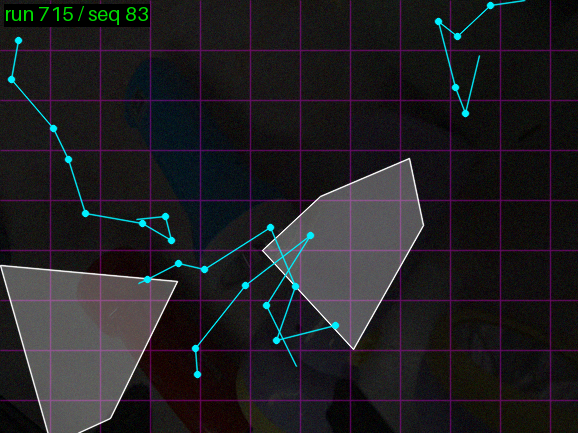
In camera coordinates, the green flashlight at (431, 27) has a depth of 106 millimeters.
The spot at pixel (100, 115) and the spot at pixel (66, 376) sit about 228 millimeters from each other.
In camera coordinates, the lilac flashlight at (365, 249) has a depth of 122 millimeters.
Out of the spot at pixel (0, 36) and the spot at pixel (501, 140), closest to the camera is the spot at pixel (501, 140).
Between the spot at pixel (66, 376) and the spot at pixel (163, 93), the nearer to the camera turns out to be the spot at pixel (163, 93).
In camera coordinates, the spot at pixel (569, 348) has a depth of 123 millimeters.
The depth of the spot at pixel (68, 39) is 250 millimeters.
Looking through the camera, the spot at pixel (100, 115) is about 240 millimeters away.
